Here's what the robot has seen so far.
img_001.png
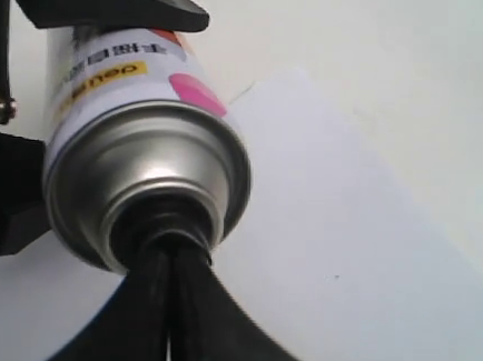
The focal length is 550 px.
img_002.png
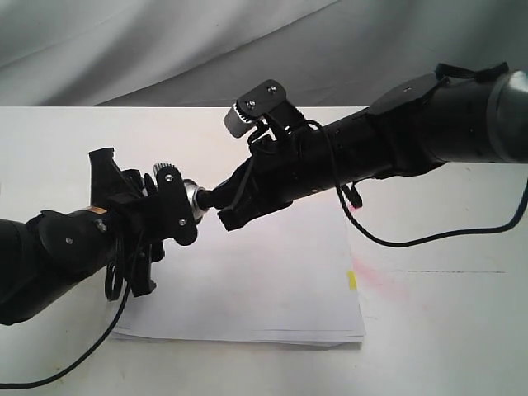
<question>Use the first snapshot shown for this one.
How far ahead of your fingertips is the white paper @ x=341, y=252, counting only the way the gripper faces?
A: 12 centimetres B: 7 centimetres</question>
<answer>A: 12 centimetres</answer>
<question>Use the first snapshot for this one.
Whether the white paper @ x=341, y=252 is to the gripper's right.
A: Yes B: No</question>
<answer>A: Yes</answer>
